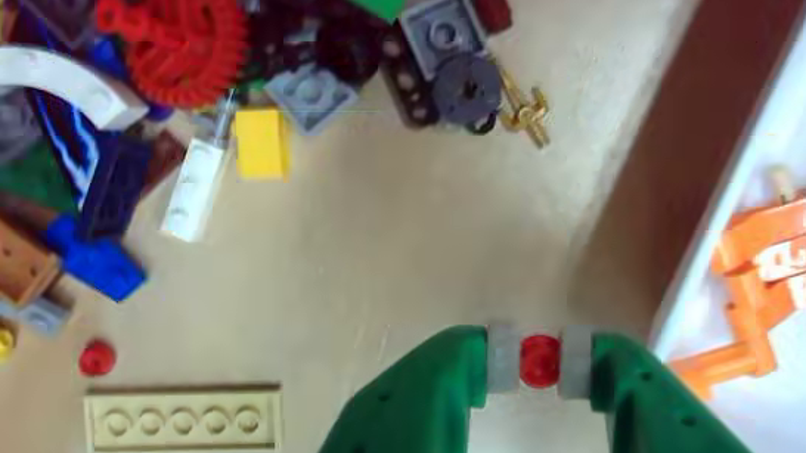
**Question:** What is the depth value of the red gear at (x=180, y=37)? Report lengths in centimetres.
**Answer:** I'd say 12.7 centimetres.

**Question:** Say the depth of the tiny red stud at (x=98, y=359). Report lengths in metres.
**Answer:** It's 0.151 metres away.

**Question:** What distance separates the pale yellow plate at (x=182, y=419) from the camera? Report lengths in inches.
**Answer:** Estimated at 6.0 inches.

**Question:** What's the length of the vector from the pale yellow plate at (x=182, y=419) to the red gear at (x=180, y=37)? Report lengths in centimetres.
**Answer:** Estimated: 10.9 centimetres.

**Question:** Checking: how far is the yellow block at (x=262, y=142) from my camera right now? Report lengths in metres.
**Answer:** About 0.136 metres.

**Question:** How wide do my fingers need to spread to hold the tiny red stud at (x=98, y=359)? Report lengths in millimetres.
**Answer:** Close to 11 millimetres.

